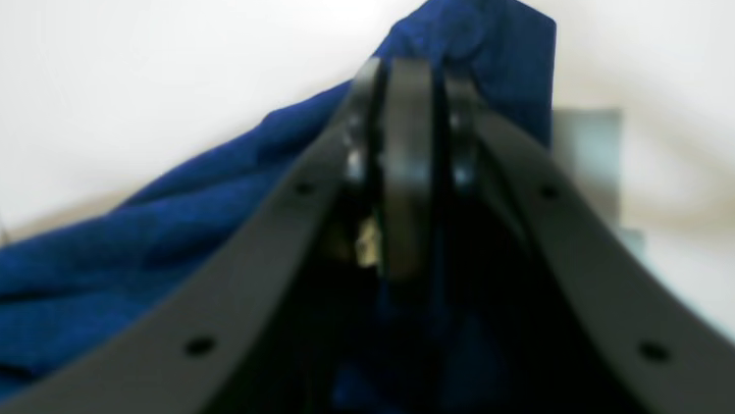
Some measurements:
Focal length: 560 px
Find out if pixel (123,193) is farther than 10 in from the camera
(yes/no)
no
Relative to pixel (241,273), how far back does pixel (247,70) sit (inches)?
~2.8 in
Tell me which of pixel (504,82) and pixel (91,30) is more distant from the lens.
pixel (91,30)
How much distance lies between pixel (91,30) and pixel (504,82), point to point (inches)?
~4.1 in
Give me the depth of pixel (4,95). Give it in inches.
~6.0 in
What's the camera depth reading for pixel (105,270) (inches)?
~5.6 in
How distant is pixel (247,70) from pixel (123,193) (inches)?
~1.9 in
